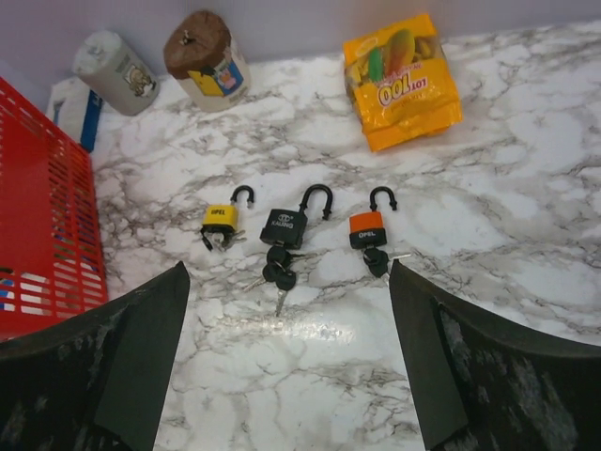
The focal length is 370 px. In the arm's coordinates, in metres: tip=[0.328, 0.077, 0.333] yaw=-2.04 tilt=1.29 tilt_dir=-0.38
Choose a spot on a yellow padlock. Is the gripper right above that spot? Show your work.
Yellow padlock: at (220, 220)
Going straight down, the gripper lands at: (381, 346)
Error right in the image ≈ -0.212 m
Error up in the image ≈ 0.181 m
Image right, in the arm's axes = (cos(yaw), sin(yaw)) = (cos(-2.04), sin(-2.04)) = (-0.452, -0.892)
Image up, in the arm's axes = (-sin(yaw), cos(yaw)) = (0.892, -0.452)
Move = error right · image right + error up · image up = -0.212 · (-0.452, -0.892) + 0.181 · (0.892, -0.452) = (0.257, 0.107) m
New position = tip + move = (0.328, 0.077) + (0.257, 0.107) = (0.585, 0.184) m
Length of the move = √(0.257² + 0.107²) = 0.278 m
Lined up (within 0.02 m)? 0.278 ≥ 0.02, so no
